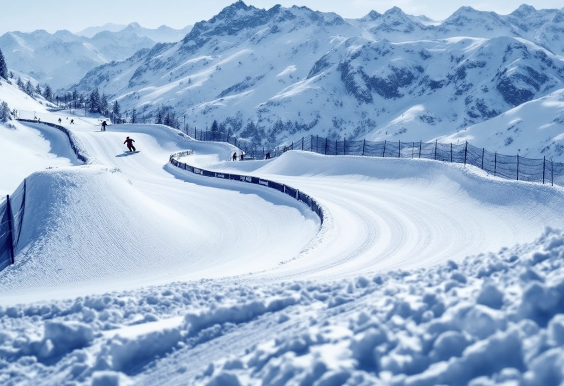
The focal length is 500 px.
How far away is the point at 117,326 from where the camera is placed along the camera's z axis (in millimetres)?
7839

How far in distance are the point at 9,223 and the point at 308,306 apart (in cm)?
1628

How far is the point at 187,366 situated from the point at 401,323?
2864 mm

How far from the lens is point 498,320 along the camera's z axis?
5086mm

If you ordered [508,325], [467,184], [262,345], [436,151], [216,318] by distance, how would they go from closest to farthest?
[508,325] < [262,345] < [216,318] < [467,184] < [436,151]

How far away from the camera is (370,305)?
23.0 ft

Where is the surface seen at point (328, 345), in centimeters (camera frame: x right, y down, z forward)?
(54, 179, 583)

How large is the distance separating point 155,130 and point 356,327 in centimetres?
6986

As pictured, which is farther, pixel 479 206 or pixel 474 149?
pixel 474 149

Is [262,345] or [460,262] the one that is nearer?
[262,345]

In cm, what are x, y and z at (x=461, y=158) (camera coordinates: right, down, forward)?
(1252, -242, 3428)

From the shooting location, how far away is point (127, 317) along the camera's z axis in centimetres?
819

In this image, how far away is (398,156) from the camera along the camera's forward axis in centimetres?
4108

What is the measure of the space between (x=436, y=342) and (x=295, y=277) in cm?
895

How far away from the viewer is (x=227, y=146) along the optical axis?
6766 cm

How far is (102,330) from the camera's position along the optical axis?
306 inches

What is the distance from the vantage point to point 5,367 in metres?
6.98

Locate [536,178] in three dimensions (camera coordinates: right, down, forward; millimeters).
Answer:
(14429, -820, 27777)

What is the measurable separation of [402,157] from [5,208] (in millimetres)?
28142

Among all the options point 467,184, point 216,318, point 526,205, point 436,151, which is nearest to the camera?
point 216,318

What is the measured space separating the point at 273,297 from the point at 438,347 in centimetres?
361

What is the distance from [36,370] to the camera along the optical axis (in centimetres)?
689

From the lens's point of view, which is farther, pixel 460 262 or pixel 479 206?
pixel 479 206
